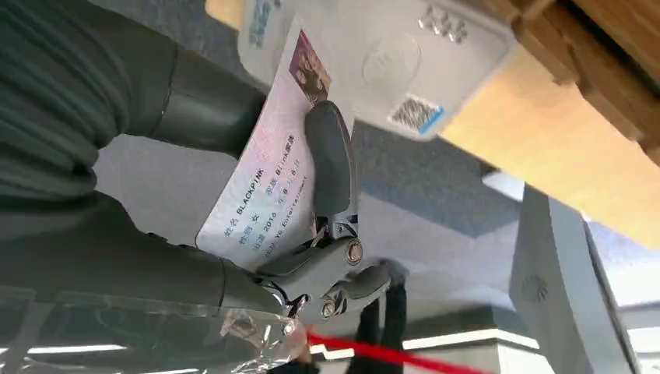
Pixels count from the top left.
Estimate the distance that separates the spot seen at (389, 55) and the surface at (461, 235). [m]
2.0
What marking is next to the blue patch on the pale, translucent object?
A black-and-white square code
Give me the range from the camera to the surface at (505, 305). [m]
3.0
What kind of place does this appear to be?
It looks like an indoor room with a grey floor and a light wood-coloured surface.
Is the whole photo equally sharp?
No, the gripper and card are fairly clear, but the background is blurry.
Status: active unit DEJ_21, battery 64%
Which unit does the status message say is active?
DEJ_21
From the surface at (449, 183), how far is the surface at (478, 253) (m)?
0.8
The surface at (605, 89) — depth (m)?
0.1
